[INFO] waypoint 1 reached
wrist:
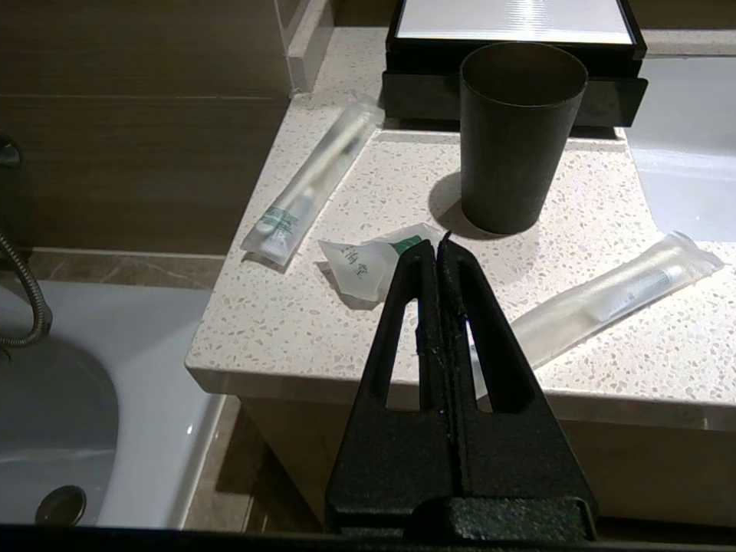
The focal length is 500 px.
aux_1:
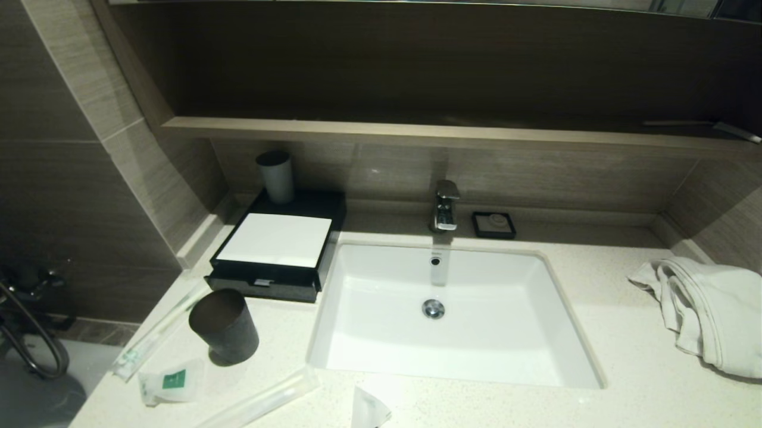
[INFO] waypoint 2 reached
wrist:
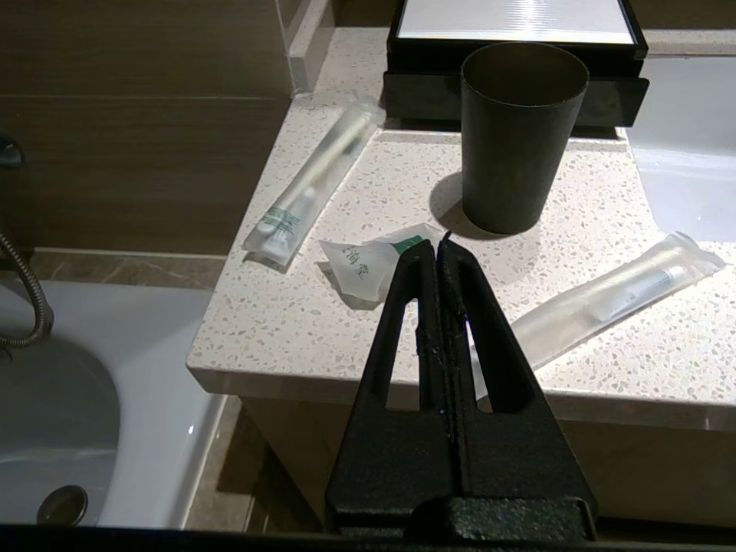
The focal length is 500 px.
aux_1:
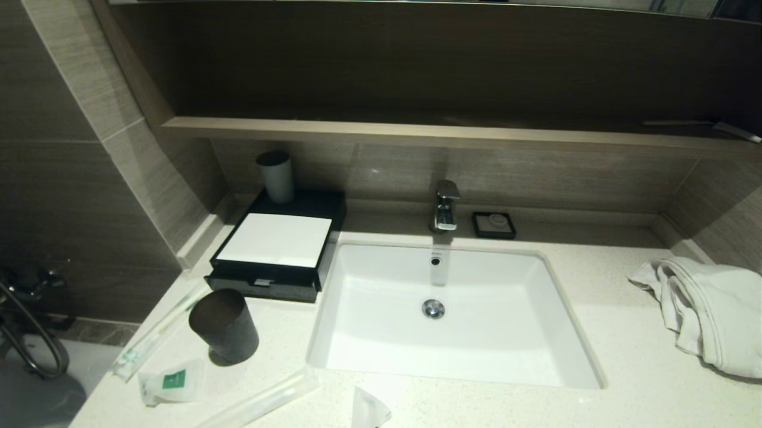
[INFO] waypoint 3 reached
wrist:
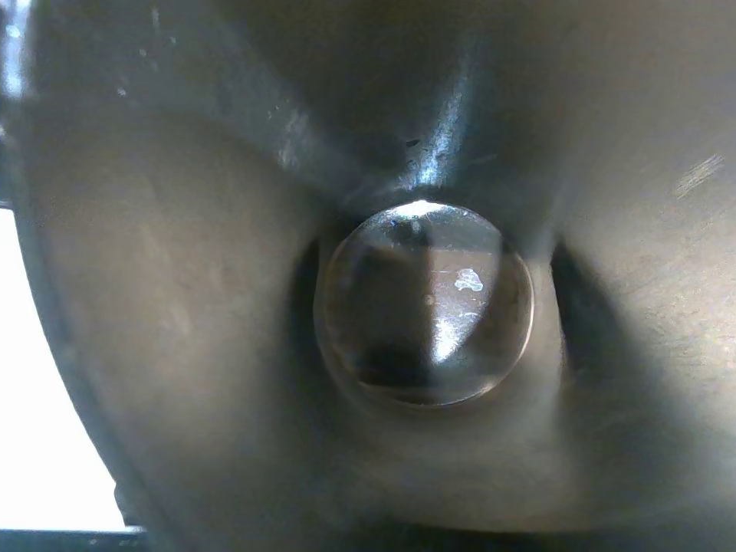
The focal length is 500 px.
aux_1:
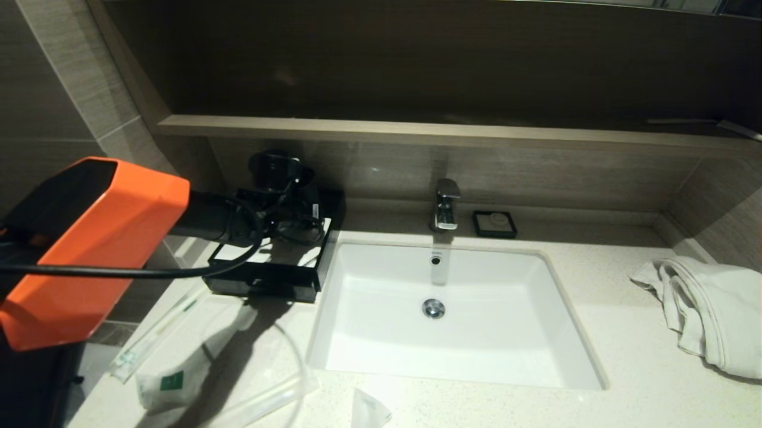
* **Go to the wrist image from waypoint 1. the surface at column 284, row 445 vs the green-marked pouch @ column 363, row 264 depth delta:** 4 in.
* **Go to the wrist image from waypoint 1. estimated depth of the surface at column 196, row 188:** 25 in.
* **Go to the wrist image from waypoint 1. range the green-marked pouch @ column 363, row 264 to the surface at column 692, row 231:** 17 in.
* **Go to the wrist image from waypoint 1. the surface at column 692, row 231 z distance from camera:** 21 in.
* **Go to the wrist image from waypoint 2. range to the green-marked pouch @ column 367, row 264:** 12 in.
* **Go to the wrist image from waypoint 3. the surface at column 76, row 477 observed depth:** 5 in.
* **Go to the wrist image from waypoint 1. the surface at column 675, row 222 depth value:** 22 in.
